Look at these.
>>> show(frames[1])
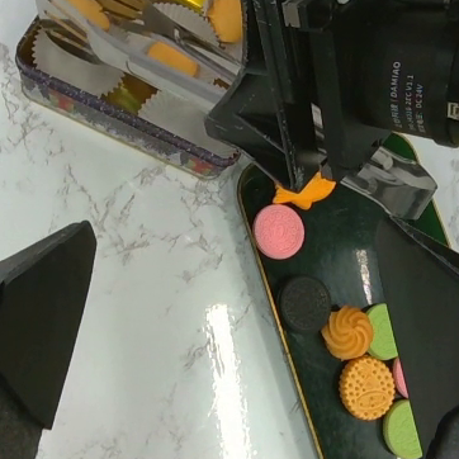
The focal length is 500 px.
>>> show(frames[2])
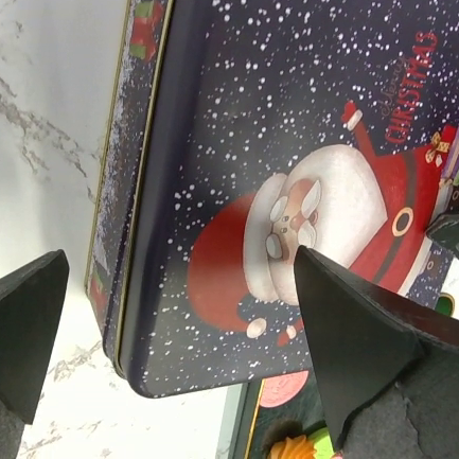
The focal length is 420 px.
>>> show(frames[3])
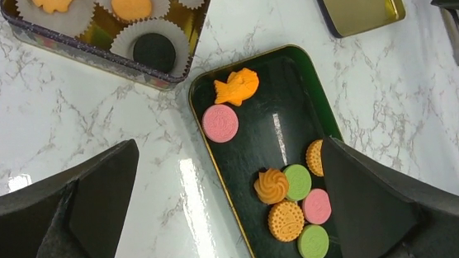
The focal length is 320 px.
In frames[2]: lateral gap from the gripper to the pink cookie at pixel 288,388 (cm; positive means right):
+8
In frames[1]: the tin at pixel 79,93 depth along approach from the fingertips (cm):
18
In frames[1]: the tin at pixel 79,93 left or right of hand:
left
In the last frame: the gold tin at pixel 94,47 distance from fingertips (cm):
20
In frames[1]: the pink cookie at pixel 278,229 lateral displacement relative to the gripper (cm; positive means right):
+3
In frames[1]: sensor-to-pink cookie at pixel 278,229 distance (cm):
40
